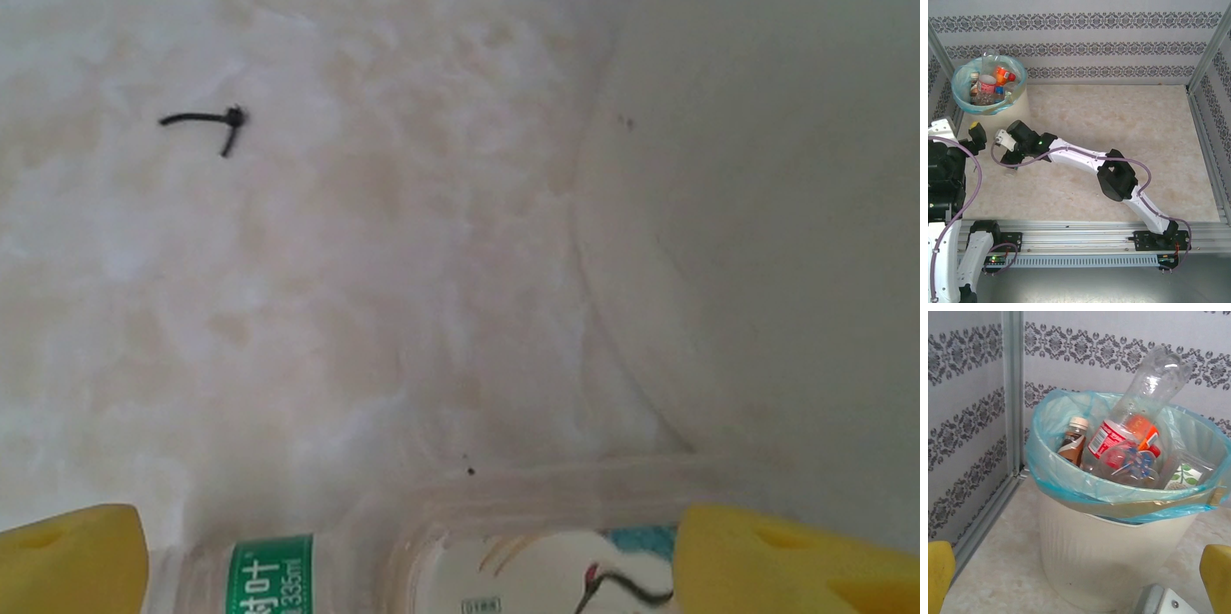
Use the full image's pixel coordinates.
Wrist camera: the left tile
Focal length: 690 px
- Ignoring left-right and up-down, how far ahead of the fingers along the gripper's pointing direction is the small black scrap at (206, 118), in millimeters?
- About 182 mm, forward only.
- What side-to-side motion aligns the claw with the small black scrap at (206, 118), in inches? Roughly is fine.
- Close to 3 in to the left.
